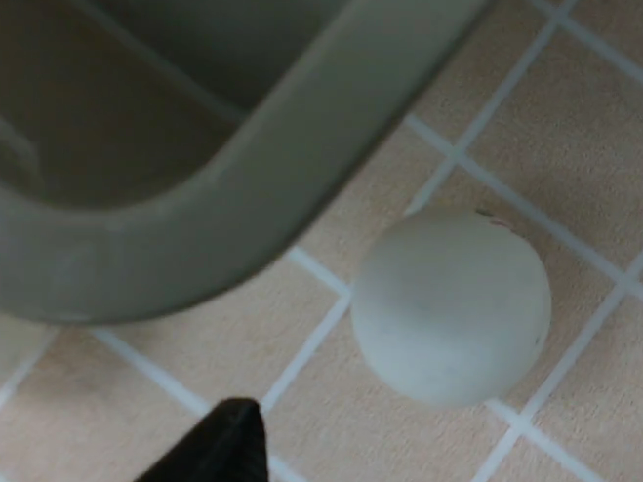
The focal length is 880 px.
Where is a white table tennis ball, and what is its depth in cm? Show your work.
Pixel: (451, 283)
Endpoints: (353, 304), (550, 313)
Apparent size = sqrt((550 - 353)^2 + (313 - 304)^2) = 197 px
True size ≈ 3.9 cm
Depth = focal length * true size / apparent size = 880 * 3.9 / 197 = 17.4 cm
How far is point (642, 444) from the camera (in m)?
0.199
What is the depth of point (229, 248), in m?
0.111
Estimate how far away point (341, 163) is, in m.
0.111
